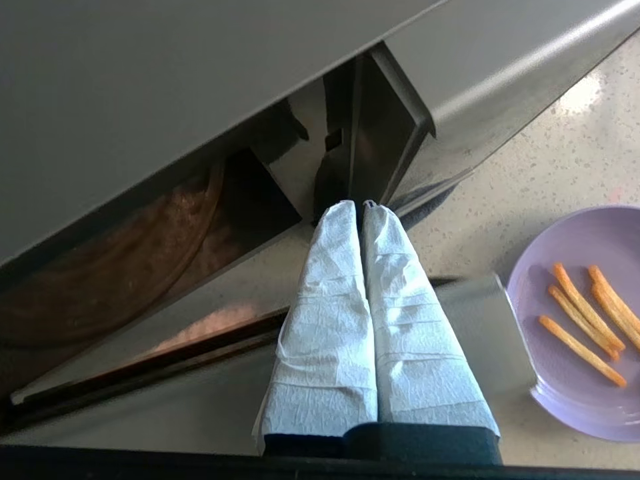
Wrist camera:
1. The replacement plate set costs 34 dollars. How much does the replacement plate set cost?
The replacement plate set costs 34 dollars.
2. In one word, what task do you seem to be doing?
Microwaving
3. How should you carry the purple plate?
Keep it level and steady.
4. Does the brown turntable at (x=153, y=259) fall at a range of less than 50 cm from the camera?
Yes.
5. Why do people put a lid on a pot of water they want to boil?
To trap heat so it boils faster.
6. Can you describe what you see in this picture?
Two gripper fingers wrapped in pale tape point toward a partly open microwave-like appliance, with a purple plate of golden stick-shaped food on a speckled surface to the right.
